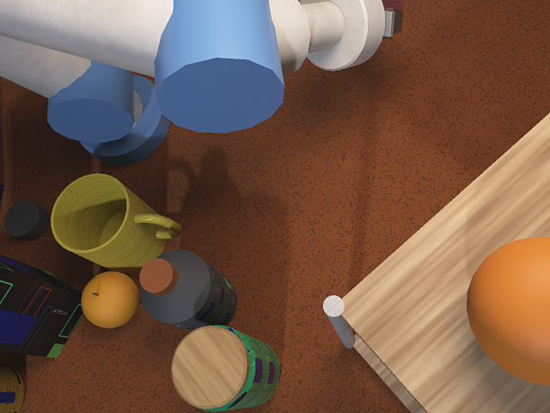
[request] Between the jar at (224, 369) and the cylinder at (27, 220), what's closest to the camera? Format: JSON
[reply] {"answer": "jar"}
[request] From this vantage point, how far off is the bottle at (186, 292)? In inches, please. Format: JSON
[reply] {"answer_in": 17.2}
[request] Estimate the camera's range to the point at (199, 379). In inches, please. Format: JSON
[reply] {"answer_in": 14.9}
[request] How much distance separates the camera from the mug at (100, 218)? In inches, please. Format: JSON
[reply] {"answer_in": 23.3}
[request] Tell me how far into the scene the point at (392, 393) sits, measured from the camera. In inches, please. Format: JSON
[reply] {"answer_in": 19.2}
